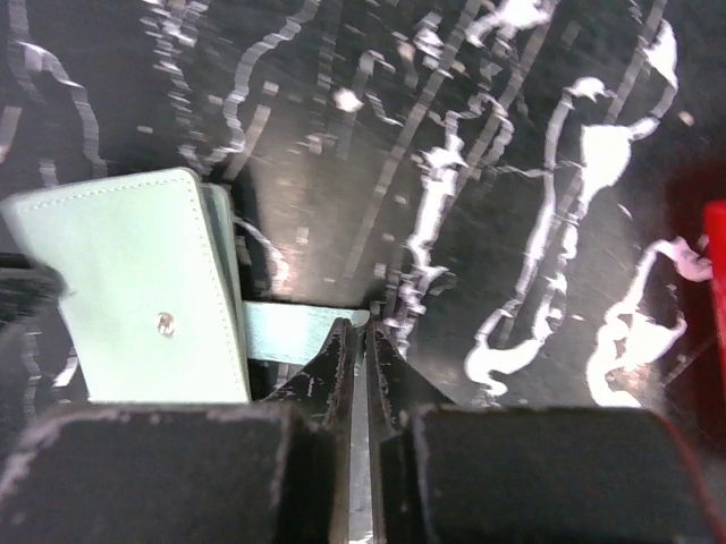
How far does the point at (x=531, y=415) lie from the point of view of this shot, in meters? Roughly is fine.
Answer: Depth: 0.03m.
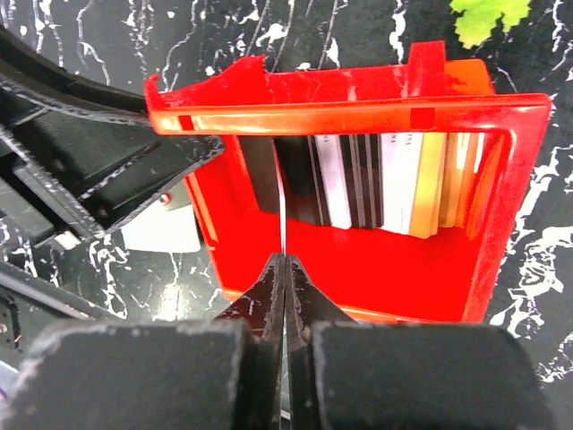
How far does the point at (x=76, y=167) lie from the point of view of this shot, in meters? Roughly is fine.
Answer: Depth: 0.17m.
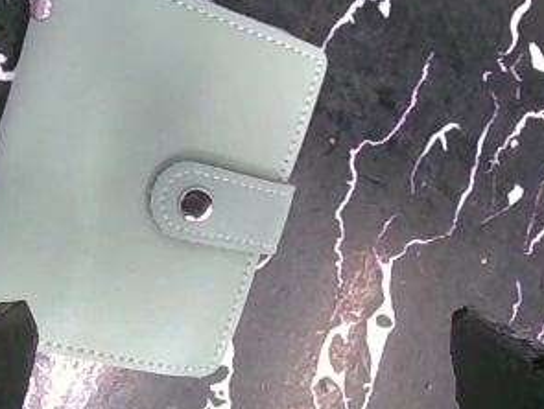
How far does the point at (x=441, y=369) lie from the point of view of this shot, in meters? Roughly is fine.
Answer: Depth: 0.26m.
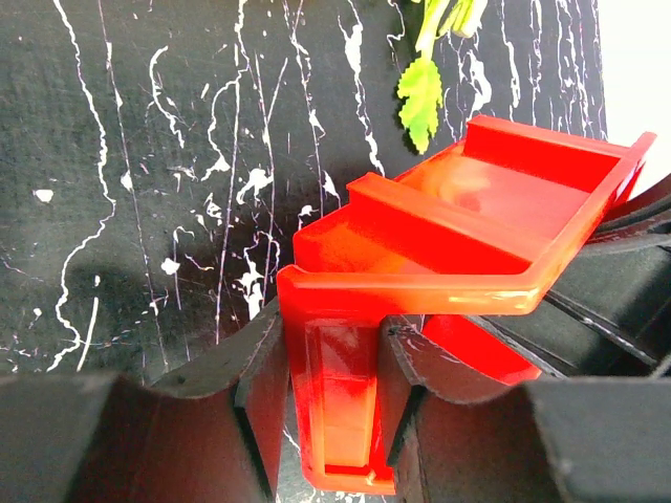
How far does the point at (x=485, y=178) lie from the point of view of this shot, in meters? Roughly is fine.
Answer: Depth: 0.18m.
